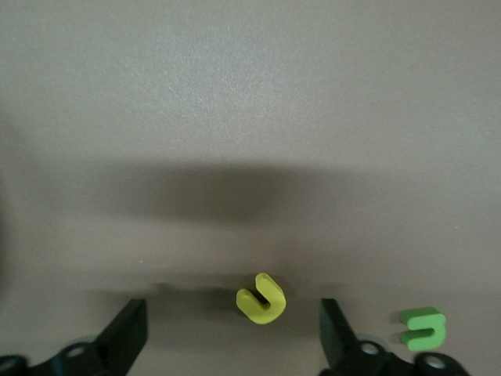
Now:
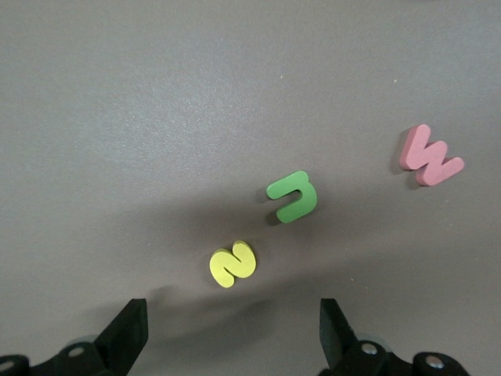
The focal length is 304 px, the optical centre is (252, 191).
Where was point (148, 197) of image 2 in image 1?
[304, 291]
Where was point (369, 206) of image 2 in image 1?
[476, 354]
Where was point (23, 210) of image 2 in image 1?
[193, 268]
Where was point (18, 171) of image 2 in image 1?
[202, 234]
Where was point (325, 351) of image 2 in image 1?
on the gripper
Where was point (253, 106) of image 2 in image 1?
[423, 245]
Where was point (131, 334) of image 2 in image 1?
on the gripper
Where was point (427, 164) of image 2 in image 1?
out of view
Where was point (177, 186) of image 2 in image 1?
[332, 289]
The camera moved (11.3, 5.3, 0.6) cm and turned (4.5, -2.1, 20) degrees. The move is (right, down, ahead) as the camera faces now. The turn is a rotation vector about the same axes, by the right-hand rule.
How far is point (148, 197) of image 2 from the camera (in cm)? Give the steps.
Same point in image 1: (304, 291)
Lens distortion: small
Corrected for the turn = (304, 291) rotated by (-4.5, 2.1, -20) degrees = (353, 292)
Shift in x = 353 − 148 = 205 px
Pixels from centre = 353 − 252 = 101 px
Depth = (focal length × move right − pixels from centre × move ahead) ÷ shift = (304 × 11.3 − 101 × 0.6) ÷ 205 = (3435.2 − 60.6) ÷ 205 = 3374.6 ÷ 205 = 16.5 cm
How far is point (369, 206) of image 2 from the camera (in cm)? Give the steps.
Same point in image 1: (476, 354)
Lens distortion: small
Corrected for the turn = (476, 354) rotated by (-4.5, 2.1, -20) degrees = (552, 295)
Shift in x = 552 − 369 = 183 px
Pixels from centre = 552 − 252 = 300 px
Depth = (focal length × move right − pixels from centre × move ahead) ÷ shift = (304 × 11.3 − 300 × 0.6) ÷ 183 = (3435.2 − 180) ÷ 183 = 3255.2 ÷ 183 = 17.8 cm
